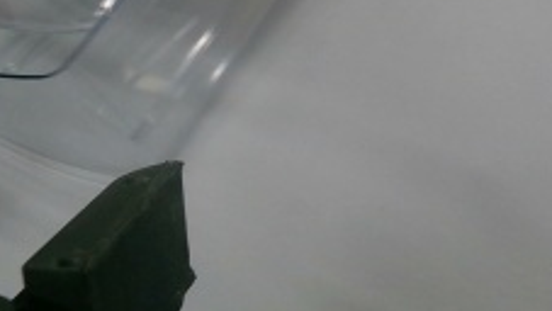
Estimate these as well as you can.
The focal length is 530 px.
1. Point <448, 27> — depth? Say it as you would aloud.
Two hundred fifteen millimetres.
2. I'm checking: point <278, 25> further than 160 millimetres from the camera? (Y/N)
Y.
3. Need depth of point <409, 273> from the camera. Say it as you would aloud.
One hundred fifty-four millimetres.
4. In the actual world, point <516, 258> is how far from point <538, 253>? Say it as you would aloud.
Seven millimetres.
5. nearer the camera? point <499, 151> or point <538, 253>
Point <538, 253>.
6. what is distance between point <448, 27> and point <227, 268>
Say it as you would aloud.
One hundred thirty-three millimetres.
